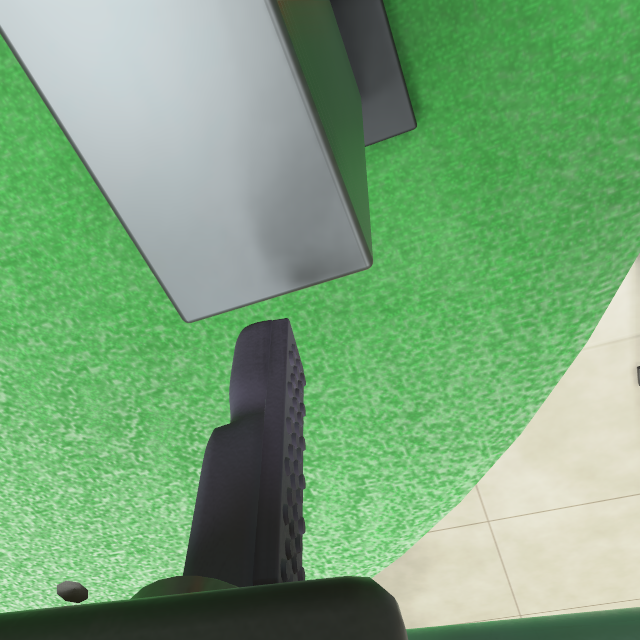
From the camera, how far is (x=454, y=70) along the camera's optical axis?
0.245 m

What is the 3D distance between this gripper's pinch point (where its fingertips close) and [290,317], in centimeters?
20.8

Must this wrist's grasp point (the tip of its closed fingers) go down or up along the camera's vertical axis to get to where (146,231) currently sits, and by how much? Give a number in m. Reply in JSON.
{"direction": "up", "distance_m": 0.025}

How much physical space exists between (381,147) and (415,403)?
17.1 centimetres

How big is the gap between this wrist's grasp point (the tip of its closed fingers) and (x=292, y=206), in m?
0.029

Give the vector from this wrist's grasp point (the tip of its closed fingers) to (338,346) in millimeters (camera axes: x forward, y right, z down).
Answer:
(219, 16, 11)

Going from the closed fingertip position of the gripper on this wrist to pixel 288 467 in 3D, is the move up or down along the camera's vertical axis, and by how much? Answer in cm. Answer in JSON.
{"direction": "down", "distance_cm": 1.8}

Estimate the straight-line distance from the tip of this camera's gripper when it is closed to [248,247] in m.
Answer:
0.025

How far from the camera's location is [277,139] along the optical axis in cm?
11.0

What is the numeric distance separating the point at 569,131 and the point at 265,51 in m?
0.205

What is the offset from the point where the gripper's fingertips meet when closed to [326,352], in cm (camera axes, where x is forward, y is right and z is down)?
(22.2, 0.8, 1.5)

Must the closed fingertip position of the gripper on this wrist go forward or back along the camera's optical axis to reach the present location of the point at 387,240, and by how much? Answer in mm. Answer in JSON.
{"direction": "forward", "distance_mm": 176}

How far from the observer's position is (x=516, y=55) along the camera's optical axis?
240 millimetres

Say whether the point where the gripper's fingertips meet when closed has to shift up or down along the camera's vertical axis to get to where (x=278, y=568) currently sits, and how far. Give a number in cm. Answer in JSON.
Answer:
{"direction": "down", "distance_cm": 2.8}

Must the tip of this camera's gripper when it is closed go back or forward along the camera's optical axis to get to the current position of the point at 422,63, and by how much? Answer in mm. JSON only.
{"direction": "forward", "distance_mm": 125}

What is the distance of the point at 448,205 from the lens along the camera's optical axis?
0.924 ft

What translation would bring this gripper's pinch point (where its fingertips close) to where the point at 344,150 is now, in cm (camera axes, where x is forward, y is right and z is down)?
(1.3, 1.0, -4.5)

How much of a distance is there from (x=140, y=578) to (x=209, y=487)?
1.605ft

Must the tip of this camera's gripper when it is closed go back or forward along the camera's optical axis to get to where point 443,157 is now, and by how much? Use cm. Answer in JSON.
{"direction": "forward", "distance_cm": 14.9}

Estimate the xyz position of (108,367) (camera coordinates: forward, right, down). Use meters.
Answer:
(0.355, -0.135, 0.030)
